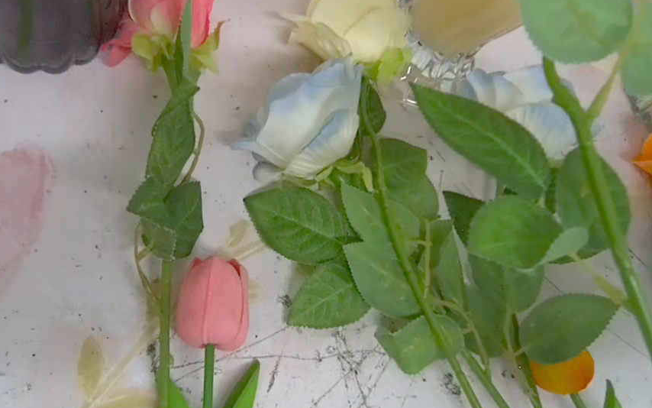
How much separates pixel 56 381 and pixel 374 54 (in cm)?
24.8

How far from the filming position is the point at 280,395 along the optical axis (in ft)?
0.884

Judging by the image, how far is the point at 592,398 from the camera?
358mm

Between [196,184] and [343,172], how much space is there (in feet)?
0.286

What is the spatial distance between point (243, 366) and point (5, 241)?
135mm

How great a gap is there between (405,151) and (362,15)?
0.087 m

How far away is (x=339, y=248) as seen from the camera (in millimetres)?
297

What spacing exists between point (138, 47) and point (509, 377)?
0.939 ft

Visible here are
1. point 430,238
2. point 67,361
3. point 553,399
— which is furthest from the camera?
point 553,399

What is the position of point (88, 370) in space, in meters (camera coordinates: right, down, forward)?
(-0.116, 0.076, 0.233)

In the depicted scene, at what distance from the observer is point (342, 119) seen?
0.280 meters

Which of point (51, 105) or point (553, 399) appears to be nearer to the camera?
point (51, 105)

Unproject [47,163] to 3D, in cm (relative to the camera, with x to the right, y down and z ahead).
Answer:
(-15.0, -2.0, 25.7)

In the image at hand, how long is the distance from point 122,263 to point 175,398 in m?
0.071

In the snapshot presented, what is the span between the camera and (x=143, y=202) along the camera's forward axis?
0.686ft

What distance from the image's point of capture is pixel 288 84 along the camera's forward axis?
0.920 feet

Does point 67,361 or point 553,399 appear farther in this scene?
point 553,399

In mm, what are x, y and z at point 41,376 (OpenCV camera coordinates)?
(-135, 76, 223)

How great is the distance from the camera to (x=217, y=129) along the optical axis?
0.309m

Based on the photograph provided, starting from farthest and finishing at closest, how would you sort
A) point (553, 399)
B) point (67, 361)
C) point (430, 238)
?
point (553, 399) → point (430, 238) → point (67, 361)

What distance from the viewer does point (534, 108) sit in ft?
1.143

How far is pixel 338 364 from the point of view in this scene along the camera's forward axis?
290 millimetres
